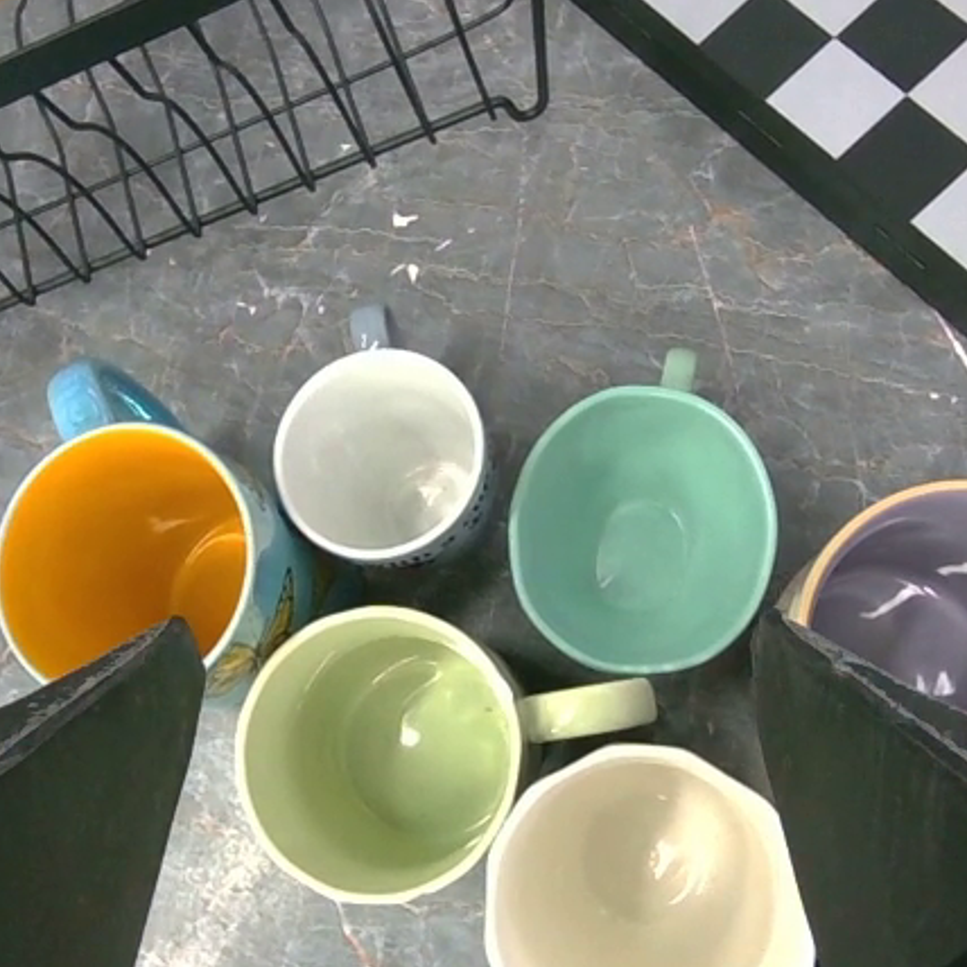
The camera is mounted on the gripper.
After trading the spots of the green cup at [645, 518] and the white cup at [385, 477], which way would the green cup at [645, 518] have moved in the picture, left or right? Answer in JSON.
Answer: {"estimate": "left"}
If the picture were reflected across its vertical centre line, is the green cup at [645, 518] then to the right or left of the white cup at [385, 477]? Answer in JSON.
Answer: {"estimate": "left"}
